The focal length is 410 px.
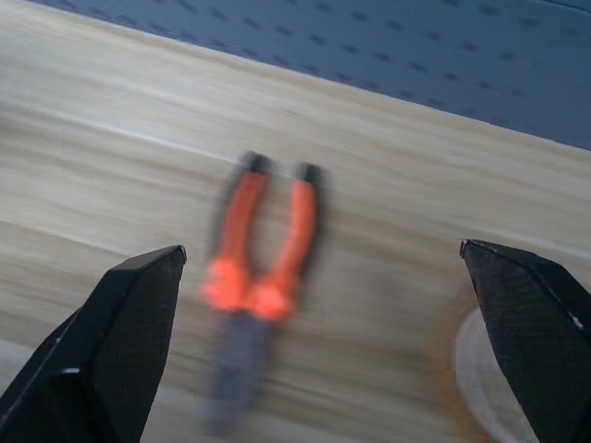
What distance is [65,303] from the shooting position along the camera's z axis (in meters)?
0.186

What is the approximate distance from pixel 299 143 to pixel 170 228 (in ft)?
0.313

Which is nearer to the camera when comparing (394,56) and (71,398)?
(71,398)

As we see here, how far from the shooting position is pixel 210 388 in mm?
174

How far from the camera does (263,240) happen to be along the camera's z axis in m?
0.213

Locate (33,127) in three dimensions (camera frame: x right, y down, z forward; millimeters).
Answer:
(-155, -55, 232)

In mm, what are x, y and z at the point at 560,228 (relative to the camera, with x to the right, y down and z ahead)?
(162, 4, 245)

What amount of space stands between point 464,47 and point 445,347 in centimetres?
20.0

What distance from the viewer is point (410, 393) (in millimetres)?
184

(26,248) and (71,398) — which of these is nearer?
(71,398)

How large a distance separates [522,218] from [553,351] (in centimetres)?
20.1

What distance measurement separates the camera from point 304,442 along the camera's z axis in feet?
0.555

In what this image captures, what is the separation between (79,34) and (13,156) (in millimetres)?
108

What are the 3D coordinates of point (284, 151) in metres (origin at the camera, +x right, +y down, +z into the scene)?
(-0.007, -0.043, 0.247)

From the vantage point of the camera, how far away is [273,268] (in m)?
0.205

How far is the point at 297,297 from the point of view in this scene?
0.652 ft

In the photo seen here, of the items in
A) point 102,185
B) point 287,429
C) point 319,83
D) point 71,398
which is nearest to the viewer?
point 71,398

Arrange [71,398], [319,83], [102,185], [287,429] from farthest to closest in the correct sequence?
[319,83] > [102,185] > [287,429] > [71,398]

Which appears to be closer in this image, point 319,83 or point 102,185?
point 102,185

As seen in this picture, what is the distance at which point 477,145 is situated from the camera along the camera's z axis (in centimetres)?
26.8

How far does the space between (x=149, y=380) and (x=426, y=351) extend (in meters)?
0.151

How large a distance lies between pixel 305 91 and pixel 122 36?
0.135m

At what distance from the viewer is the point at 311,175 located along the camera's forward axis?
0.787 ft
